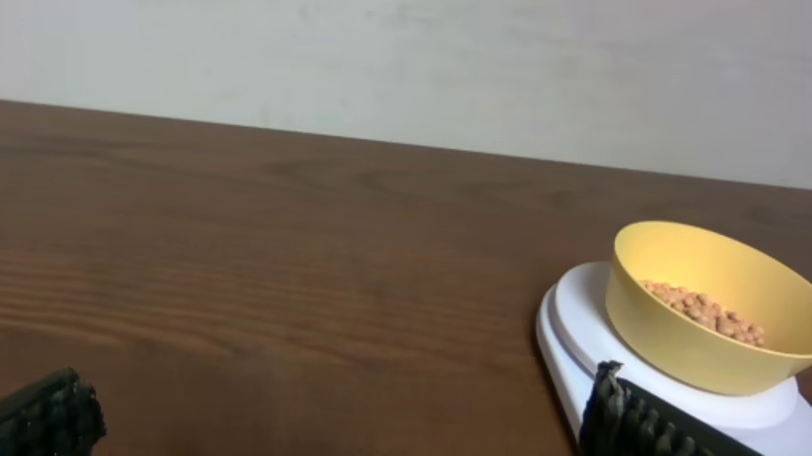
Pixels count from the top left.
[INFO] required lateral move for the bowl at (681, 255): Right
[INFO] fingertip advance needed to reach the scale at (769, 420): 13.6 centimeters
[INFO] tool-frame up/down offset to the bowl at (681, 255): Down by 9.7 centimeters
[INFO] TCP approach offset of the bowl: 22.8 centimeters
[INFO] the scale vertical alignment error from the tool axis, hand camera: Down by 14.9 centimeters
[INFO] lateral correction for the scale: Right
